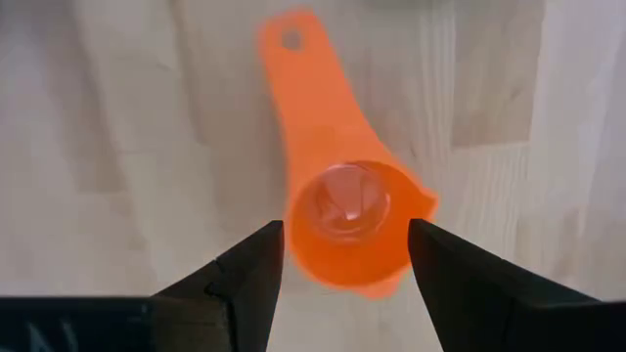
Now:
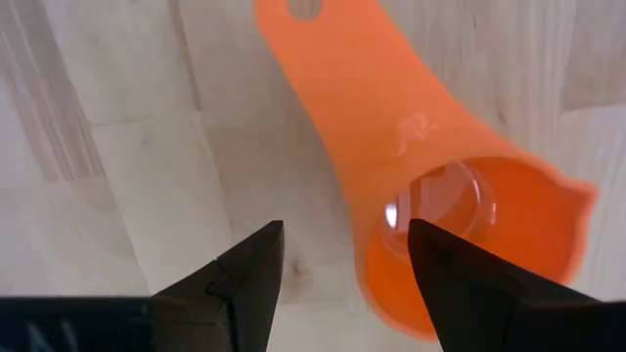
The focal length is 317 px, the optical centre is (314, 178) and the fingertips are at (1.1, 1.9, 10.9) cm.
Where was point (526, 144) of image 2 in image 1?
[430, 173]
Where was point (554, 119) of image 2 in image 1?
[446, 156]
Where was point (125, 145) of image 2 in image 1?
[145, 167]
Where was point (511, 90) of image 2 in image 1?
[417, 135]
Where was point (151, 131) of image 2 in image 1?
[164, 157]
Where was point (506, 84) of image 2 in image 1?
[414, 131]
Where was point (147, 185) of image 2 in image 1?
[159, 197]
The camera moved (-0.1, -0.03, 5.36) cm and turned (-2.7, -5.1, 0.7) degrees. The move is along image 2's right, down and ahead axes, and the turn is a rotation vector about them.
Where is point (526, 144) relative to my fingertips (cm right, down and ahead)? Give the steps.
Same point in image 1: (430, 173)
Lens distortion: small
Without the rotation = (430, 173) rotated by (2.7, 5.1, -0.7) degrees = (463, 156)
Parallax in x = 463 - 526 = -63 px
Pixels from centre = 463 - 314 = 149 px
Depth = (focal length * move right - pixels from centre * move ahead) / parallax = (317 * (-0.1) - 149 * 5.36) / (-63) = (-31.7 - 798.64) / (-63) = -830.34 / (-63) = 13.2 cm
Right of the camera = (x - centre x) * depth / focal length = (526 - 314) * 13.2 / 317 = 8.8 cm
Down from the camera = (y - centre y) * depth / focal length = (144 - 178) * 13.2 / 317 = -1.4 cm
From the fingertips = (right, down, depth) - fingertips = (8.8, -1.4, 13.2) - (1.1, 1.9, 10.9) = (7.7, -3.3, 2.3) cm
Would the fingertips close on that exact spot? no
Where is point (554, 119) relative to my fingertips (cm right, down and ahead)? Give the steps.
Same point in image 1: (446, 156)
Lens distortion: small
Without the rotation = (446, 156) rotated by (2.7, 5.1, -0.7) degrees = (481, 138)
Parallax in x = 481 - 554 = -73 px
Pixels from centre = 481 - 314 = 167 px
Depth = (focal length * move right - pixels from centre * move ahead) / parallax = (317 * (-0.1) - 167 * 5.36) / (-73) = (-31.7 - 895.12) / (-73) = -926.82 / (-73) = 12.7 cm
Right of the camera = (x - centre x) * depth / focal length = (554 - 314) * 12.7 / 317 = 9.6 cm
Down from the camera = (y - centre y) * depth / focal length = (119 - 178) * 12.7 / 317 = -2.4 cm
From the fingertips = (right, down, depth) - fingertips = (9.6, -2.4, 12.7) - (1.1, 1.9, 10.9) = (8.5, -4.3, 1.8) cm
Would the fingertips close on that exact spot? no
